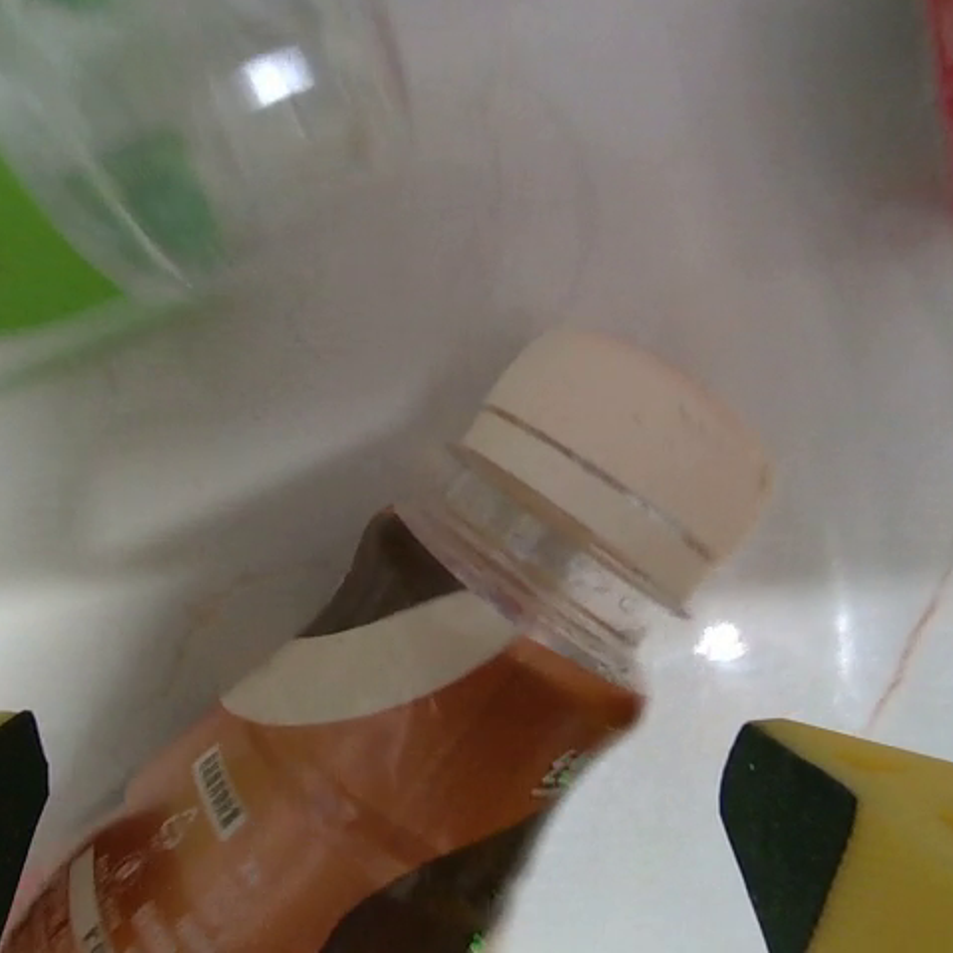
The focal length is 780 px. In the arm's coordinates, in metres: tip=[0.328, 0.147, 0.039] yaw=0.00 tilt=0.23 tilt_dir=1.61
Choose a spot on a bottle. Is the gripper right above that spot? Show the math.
Bottle: pixel (367, 788)
Spot straight below the gripper: (385, 755)
Error right in the image ≈ -0.001 m
Error up in the image ≈ 0.011 m, ignoring height (the point only appears below the landing spot because of the viewpoint)
Image right, in the arm's axes = (cos(yaw), sin(yaw)) = (cos(0.00), sin(0.00)) = (1.000, 0.000)
Image up, in the arm's axes = (-sin(yaw), cos(yaw)) = (0.000, 1.000)
Move = error right × image right + error up × image up = -0.001 × (1.000, 0.000) + 0.011 × (0.000, 1.000) = (-0.001, 0.011) m
Target = tip + move = (0.328, 0.147) + (-0.001, 0.011) = (0.327, 0.158) m
Length of the move = √((-0.001)² + 0.011²) = 0.011 m
Lined up (within 0.02 m)? 0.011 < 0.02, so yes
